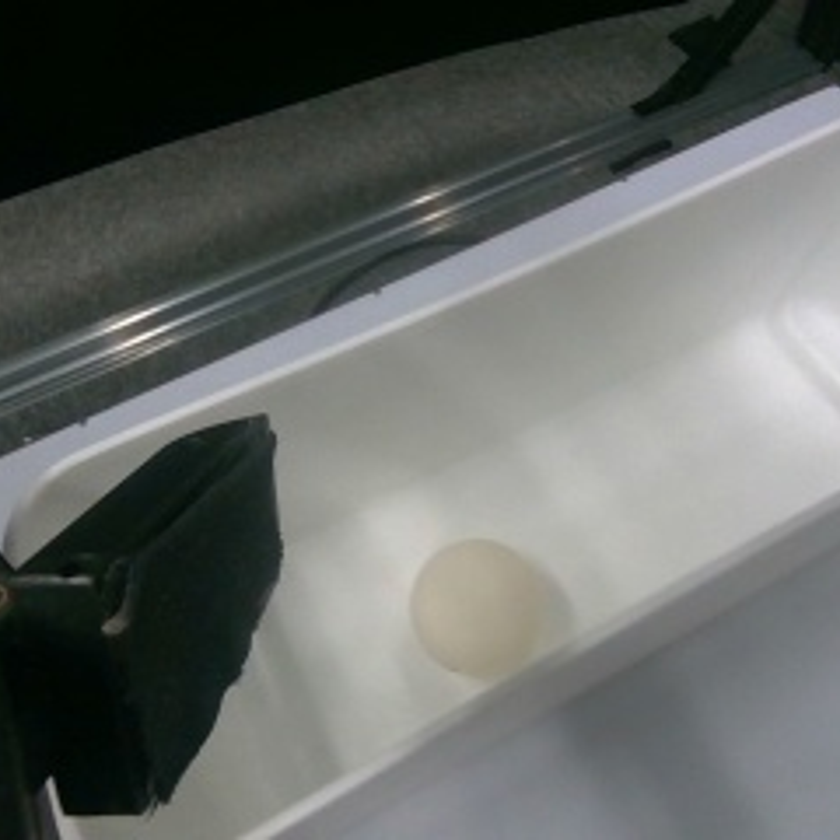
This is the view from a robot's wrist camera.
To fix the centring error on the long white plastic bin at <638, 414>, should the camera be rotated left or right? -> Right
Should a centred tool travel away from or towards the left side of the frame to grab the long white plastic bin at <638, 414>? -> Away from
